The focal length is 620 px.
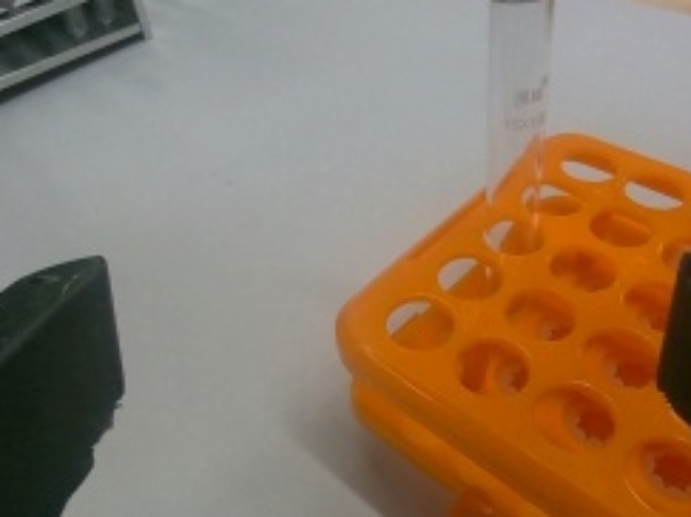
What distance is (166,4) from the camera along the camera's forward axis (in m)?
0.461

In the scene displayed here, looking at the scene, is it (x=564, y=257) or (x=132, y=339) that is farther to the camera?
(x=132, y=339)

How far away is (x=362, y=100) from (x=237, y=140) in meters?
0.073

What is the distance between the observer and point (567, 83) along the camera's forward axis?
34.0 centimetres

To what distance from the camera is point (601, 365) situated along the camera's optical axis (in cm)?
15.1

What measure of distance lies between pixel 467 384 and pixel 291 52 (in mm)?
294

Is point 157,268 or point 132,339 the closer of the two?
point 132,339

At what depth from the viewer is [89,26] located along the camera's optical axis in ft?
1.312

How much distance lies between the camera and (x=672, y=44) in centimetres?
36.2

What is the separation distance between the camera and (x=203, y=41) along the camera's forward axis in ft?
1.356

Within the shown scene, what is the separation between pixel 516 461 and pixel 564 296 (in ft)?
0.167

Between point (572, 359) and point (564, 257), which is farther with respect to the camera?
point (564, 257)

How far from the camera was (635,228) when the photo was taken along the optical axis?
185 millimetres

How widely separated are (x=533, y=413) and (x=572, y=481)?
0.018 metres

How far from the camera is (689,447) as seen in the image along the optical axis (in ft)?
0.429

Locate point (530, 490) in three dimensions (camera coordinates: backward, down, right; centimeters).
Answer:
(-13.3, 5.1, 4.1)

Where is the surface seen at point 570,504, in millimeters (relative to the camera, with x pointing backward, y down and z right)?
(-127, 52, 47)
